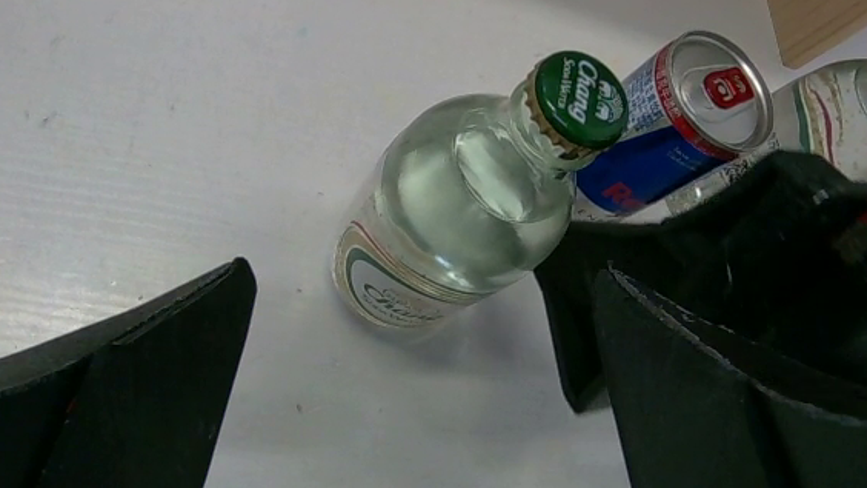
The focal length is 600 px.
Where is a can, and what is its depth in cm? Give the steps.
Position in the image: (698, 96)
Edge pixels: (630, 74), (687, 182)
Span in pixels = sqrt((687 - 630)^2 + (182 - 74)^2) = 122 px
Real span: about 4.8 cm
Distance = focal length * real span / span in pixels = 600 * 4.8 / 122 = 23.6 cm
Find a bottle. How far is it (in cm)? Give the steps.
Position in the image: (466, 200)
Edge pixels: (414, 123), (546, 255)
Span in pixels = sqrt((546 - 414)^2 + (255 - 123)^2) = 187 px
Real span: about 5.9 cm
Distance = focal length * real span / span in pixels = 600 * 5.9 / 187 = 18.9 cm
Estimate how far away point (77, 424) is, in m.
0.081
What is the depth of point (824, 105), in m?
0.287
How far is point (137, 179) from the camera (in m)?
0.262
